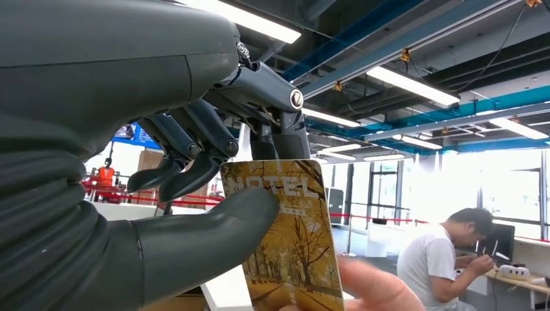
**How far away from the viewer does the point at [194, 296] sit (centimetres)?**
About 64.7 cm.

